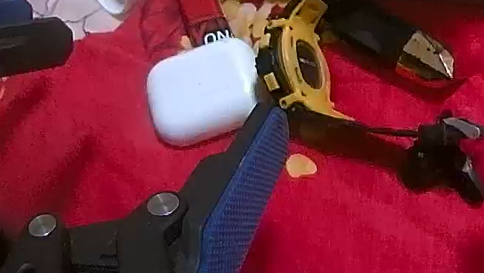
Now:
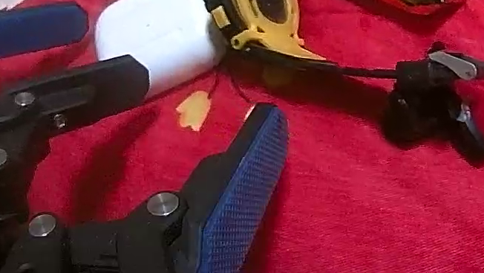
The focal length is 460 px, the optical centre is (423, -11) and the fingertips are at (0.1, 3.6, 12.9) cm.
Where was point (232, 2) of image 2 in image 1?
[281, 70]
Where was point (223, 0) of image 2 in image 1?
[273, 68]
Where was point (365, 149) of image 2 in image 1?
[384, 191]
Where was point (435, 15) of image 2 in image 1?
[444, 89]
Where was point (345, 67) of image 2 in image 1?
[371, 126]
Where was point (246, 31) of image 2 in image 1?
[292, 94]
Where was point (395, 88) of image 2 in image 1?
[414, 145]
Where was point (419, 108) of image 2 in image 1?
[430, 161]
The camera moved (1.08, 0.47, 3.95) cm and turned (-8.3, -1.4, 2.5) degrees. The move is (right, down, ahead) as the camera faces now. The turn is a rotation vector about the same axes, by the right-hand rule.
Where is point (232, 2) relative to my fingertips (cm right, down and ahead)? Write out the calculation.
Match in image 1: (281, 70)
Lens distortion: noticeable, but triangulation still works here
With the camera's turn undone = (281, 70) rotated by (8.3, 1.4, -2.5) degrees = (297, 8)
Parallax in x = 297 - 232 = 65 px
Pixels from centre = 297 - 423 = -126 px
Depth = (focal length * move right - pixels from centre * move ahead) / parallax = (460 * 1.08 - (-126) * 3.95) / 65 = (496.8 - (-497.7)) / 65 = 994.5 / 65 = 15.3 cm
Right of the camera ≈ -6.8 cm
Down from the camera ≈ 0.5 cm
From the fingertips = (right, down, depth) - fingertips = (-6.8, 0.5, 15.3) - (0.1, 3.6, 12.9) = (-6.9, -3.1, 2.4) cm
Is that point where the fingertips would close? no
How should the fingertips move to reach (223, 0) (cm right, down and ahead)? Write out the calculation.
Match in image 1: (273, 68)
Lens distortion: too large to triangulate
Depth ≈ 14.3 cm
Right of the camera ≈ -6.7 cm
Down from the camera ≈ 0.4 cm
From the fingertips = (right, down, depth) - fingertips = (-6.7, 0.4, 14.3) - (0.1, 3.6, 12.9) = (-6.8, -3.2, 1.4) cm
Is that point where the fingertips would close? no
